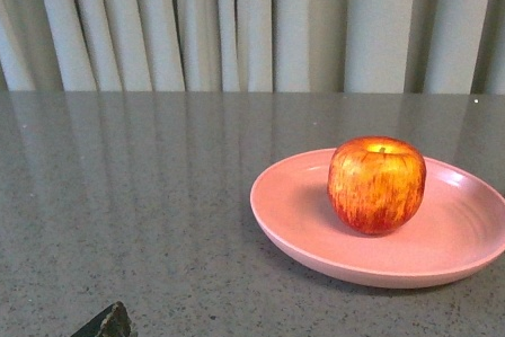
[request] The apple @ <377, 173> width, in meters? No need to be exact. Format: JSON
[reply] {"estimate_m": 0.07}
